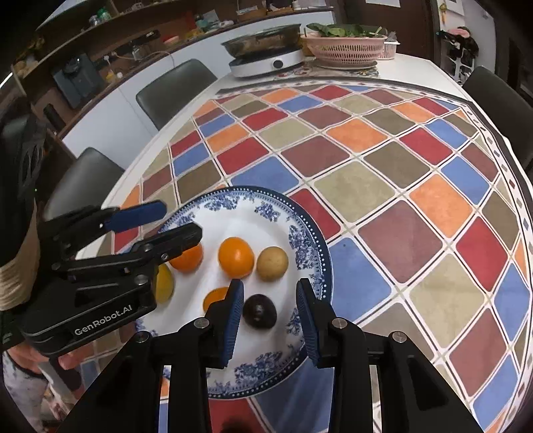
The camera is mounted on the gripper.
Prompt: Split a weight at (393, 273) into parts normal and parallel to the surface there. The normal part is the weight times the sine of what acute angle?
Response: about 90 degrees

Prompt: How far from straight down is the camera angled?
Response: about 38 degrees

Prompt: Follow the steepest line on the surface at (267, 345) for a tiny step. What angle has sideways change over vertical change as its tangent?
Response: about 70 degrees

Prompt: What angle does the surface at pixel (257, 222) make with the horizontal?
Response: about 11 degrees

